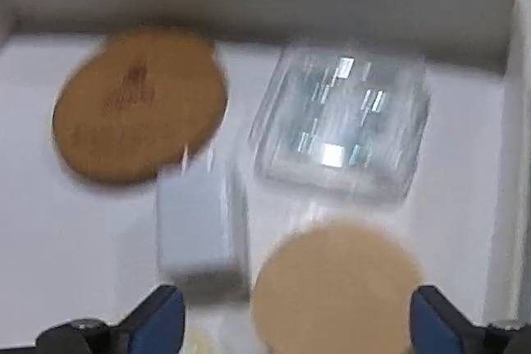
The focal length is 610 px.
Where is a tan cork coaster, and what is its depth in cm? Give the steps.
Pixel: (145, 100)
Edges: (59, 150), (214, 58)
Apparent span = sqrt((214 - 59)**2 + (150 - 58)**2) = 180 px
Actual span ~ 9.5 cm
Depth = focal length * actual span / apparent span = 610 * 9.5 / 180 = 32.2 cm
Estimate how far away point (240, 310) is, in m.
0.25
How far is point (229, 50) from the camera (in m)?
0.33
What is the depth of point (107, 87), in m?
0.32
